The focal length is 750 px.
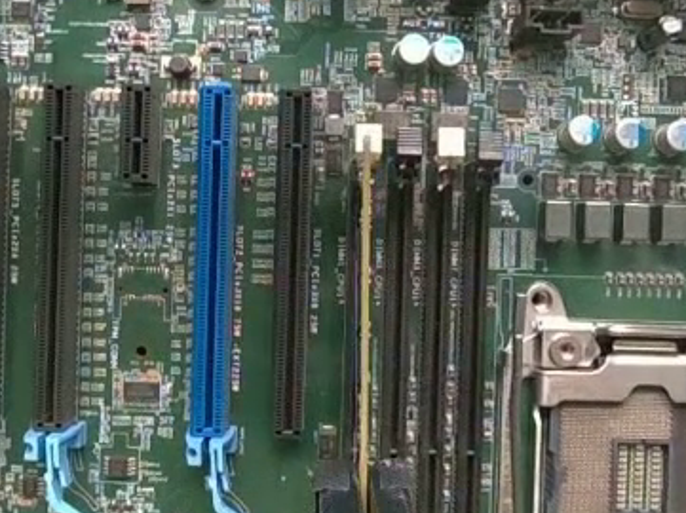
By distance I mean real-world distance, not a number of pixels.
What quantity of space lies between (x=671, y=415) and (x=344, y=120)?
11.9cm

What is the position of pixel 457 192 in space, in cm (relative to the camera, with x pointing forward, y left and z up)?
(20.1, -3.0, 1.7)

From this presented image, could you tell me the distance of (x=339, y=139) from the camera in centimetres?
20.2

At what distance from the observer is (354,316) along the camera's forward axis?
0.202 metres

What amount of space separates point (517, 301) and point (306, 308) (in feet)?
0.187

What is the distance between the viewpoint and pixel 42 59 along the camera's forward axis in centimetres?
19.8

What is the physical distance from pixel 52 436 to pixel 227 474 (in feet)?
0.149

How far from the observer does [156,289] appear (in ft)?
0.659

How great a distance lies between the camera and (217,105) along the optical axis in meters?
0.194

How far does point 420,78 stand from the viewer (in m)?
0.203

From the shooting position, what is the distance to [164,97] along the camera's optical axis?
0.200 meters

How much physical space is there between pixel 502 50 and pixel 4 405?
0.166 metres

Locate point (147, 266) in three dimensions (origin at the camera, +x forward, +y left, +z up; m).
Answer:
(0.201, 0.053, -0.003)

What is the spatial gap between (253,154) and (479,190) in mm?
61

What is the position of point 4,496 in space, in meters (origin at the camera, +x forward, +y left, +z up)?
(0.200, 0.092, -0.065)

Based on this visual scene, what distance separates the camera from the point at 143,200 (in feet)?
0.657

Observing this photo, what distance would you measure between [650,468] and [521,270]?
0.210 feet

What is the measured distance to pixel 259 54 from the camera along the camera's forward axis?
0.660 ft
